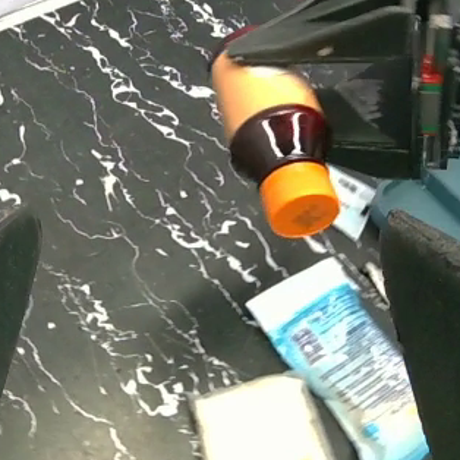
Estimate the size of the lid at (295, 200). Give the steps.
Physical span ≈ 2.6 cm
Edge pixels: (266, 210), (332, 188)
Apparent span = √((332 − 266)² + (210 − 188)²) = 70 px
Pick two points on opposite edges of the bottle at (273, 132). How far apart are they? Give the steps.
Physical span ≈ 4.0 cm
Edge pixels: (228, 144), (323, 119)
Apparent span = √((323 − 228)² + (144 − 119)²) = 98 px
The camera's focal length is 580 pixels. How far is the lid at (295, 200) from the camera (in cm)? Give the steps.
Depth = focal length × physical span ÷ apparent span = 580 × 2.6 ÷ 70 = 21.5 cm
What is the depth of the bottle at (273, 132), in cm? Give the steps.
Depth = focal length × physical span ÷ apparent span = 580 × 4.0 ÷ 98 = 23.7 cm
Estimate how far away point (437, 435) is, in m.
0.111
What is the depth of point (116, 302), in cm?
43.9
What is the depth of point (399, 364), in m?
0.427
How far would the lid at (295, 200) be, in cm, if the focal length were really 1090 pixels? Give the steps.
Depth = focal length × physical span ÷ apparent span = 1090 × 2.6 ÷ 70 = 40.5 cm
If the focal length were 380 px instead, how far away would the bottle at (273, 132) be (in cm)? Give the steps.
Depth = focal length × physical span ÷ apparent span = 380 × 4.0 ÷ 98 = 15.5 cm
